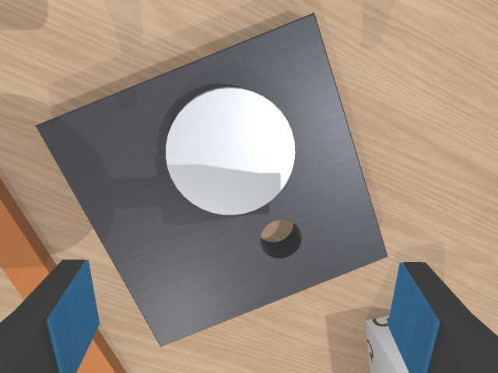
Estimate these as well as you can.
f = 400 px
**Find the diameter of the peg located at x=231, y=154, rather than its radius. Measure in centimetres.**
4.8

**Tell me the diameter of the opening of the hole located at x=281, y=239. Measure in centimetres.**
1.8

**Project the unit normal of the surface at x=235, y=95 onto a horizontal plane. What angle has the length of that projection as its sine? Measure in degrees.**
0

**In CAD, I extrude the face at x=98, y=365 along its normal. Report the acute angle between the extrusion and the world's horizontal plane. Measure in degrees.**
90

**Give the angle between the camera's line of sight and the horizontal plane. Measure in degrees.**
72

